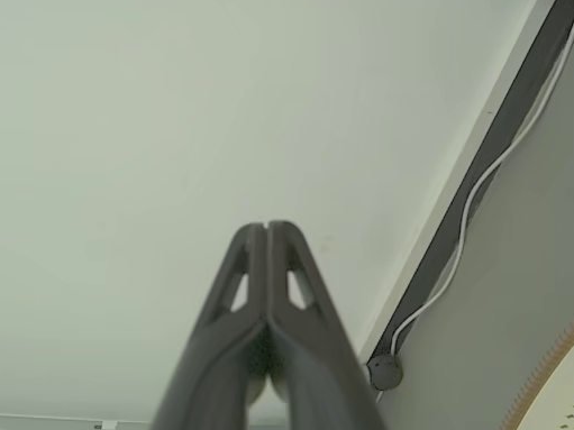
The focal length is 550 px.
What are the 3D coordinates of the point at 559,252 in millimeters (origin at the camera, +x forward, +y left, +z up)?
(604, -287, -38)

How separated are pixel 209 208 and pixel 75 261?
0.19m

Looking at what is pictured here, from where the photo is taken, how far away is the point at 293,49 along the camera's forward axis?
59.5 centimetres

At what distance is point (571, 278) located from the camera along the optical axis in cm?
58.6

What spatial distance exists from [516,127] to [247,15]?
0.35 m

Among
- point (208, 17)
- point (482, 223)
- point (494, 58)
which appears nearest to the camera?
point (208, 17)

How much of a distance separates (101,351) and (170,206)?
26.7cm

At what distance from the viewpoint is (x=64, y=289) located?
722 mm

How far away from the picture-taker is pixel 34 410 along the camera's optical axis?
829 mm

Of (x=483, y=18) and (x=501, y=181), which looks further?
(x=501, y=181)

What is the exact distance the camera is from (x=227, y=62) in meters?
0.59

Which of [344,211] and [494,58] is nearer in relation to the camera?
[494,58]

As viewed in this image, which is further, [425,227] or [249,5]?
[425,227]

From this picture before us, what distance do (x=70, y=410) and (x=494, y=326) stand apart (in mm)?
624

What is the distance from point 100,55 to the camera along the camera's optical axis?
555 mm

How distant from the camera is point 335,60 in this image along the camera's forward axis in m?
0.61

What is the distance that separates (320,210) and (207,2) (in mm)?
298

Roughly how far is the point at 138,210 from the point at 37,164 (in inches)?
5.12

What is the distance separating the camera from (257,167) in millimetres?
670

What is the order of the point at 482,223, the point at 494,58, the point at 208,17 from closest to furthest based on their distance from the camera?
the point at 208,17
the point at 494,58
the point at 482,223

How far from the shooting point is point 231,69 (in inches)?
23.38

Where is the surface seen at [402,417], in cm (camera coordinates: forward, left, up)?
(84.4, -17.0, -29.8)

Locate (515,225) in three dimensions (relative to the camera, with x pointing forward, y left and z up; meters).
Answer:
(0.673, -0.268, -0.011)
